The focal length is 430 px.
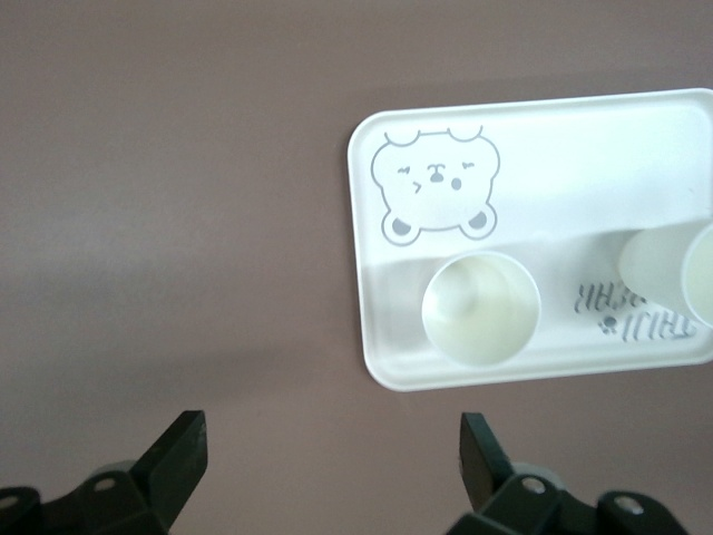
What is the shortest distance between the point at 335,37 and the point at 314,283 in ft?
0.636

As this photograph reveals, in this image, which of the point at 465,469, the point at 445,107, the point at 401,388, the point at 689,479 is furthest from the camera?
the point at 689,479

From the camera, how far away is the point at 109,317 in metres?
0.352

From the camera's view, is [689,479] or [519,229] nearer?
[519,229]

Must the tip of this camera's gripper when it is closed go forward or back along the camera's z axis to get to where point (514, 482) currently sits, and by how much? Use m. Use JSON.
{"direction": "back", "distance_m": 0.058}

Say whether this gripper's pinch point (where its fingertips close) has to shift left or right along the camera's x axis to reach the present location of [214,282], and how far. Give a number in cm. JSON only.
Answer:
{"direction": "left", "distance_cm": 10.8}

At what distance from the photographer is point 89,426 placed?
362 millimetres

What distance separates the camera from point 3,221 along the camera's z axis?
0.342 meters

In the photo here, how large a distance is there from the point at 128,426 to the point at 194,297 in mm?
126

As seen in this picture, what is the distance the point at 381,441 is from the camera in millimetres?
369

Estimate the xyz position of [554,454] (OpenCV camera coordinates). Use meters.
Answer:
(0.169, 0.159, 0.374)

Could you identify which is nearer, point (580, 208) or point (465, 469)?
point (465, 469)

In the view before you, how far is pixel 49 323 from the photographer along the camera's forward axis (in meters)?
0.352

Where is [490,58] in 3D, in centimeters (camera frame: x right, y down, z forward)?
(10.3, -16.9, 33.8)

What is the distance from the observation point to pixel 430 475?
37.3cm

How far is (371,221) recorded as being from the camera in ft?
1.137

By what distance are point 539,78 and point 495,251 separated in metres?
0.141

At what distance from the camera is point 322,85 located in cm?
33.7

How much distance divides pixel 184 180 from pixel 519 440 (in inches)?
14.00

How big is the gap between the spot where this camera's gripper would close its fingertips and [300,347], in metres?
0.198

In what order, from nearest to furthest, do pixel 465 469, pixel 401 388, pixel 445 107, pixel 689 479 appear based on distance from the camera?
pixel 465 469 < pixel 445 107 < pixel 401 388 < pixel 689 479

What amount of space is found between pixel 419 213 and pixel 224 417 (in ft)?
0.773

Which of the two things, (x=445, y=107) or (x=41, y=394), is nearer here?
(x=445, y=107)

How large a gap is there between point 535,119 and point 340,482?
1.124 feet

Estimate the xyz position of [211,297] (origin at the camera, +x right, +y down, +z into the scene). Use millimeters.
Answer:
(-122, 20, 353)

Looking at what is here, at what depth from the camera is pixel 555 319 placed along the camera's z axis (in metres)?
0.360

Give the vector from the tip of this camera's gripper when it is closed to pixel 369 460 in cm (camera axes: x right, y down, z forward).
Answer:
(1.8, 10.0, 20.6)
